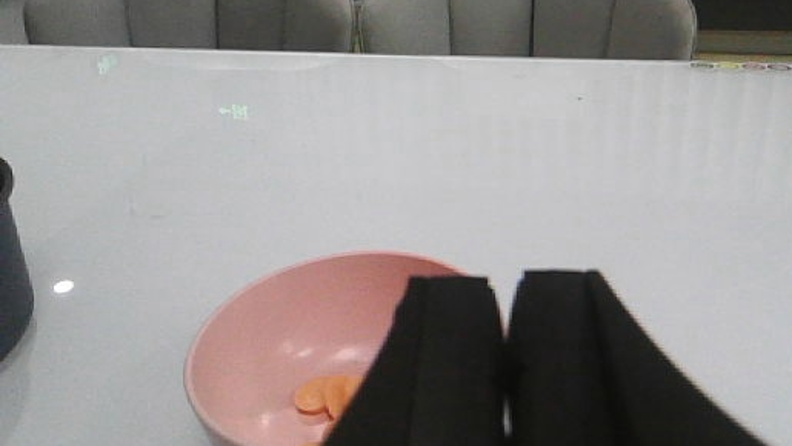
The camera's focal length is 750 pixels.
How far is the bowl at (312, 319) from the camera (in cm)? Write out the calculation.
Actual size ≈ 7.1 cm
Opposite edges: (241, 289), (347, 373)
Size in the image = √((347 - 241)² + (373 - 289)²) = 135 px
Distance from the camera = focal length × actual size / size in the image = 750 × 7.1 / 135 = 39.4 cm
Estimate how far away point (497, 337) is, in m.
0.096
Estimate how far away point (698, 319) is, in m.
0.448
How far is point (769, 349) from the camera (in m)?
0.426
